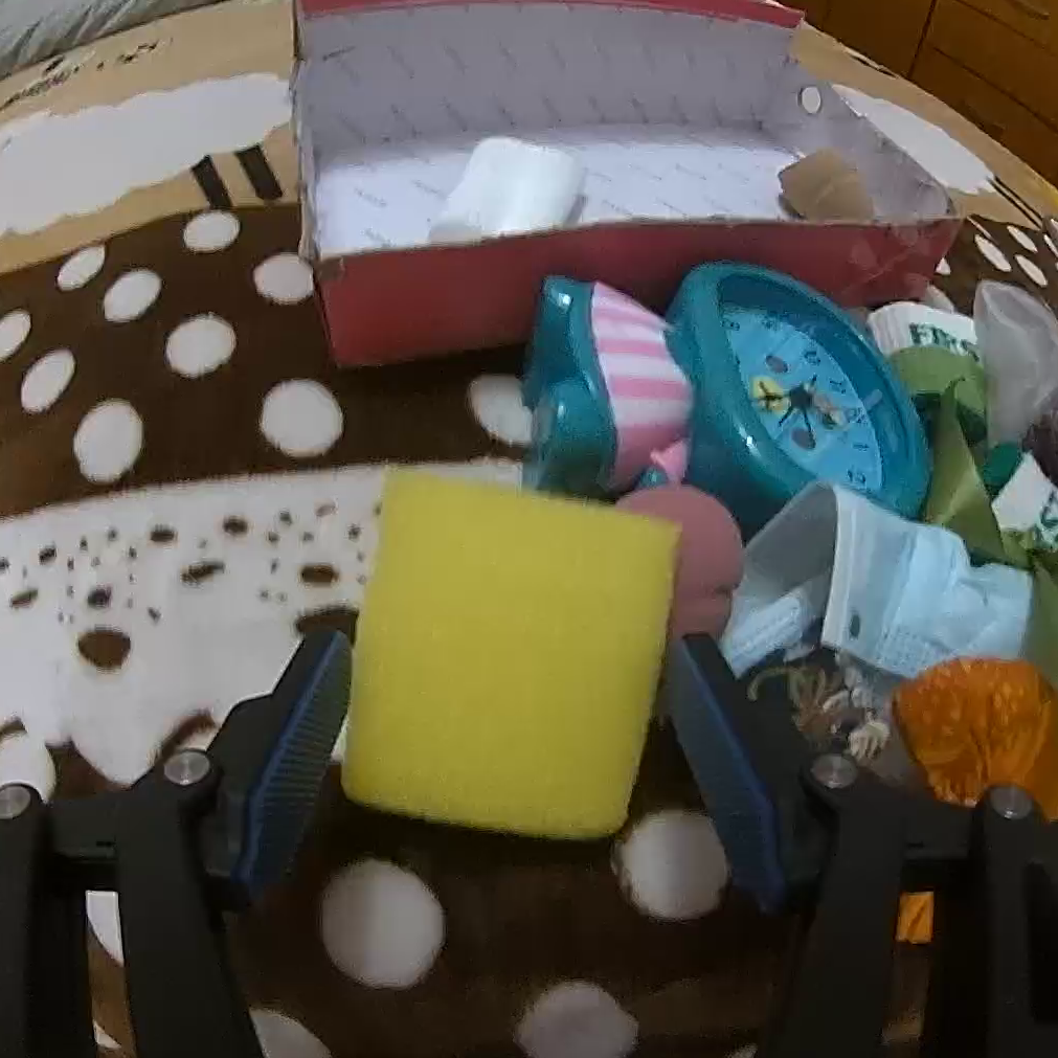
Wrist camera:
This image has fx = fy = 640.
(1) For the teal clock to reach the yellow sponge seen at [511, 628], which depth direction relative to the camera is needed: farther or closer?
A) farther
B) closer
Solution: B
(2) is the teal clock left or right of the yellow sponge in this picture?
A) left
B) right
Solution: B
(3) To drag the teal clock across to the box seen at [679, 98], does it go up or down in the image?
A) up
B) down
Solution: A
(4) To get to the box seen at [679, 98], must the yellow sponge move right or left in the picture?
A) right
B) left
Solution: A
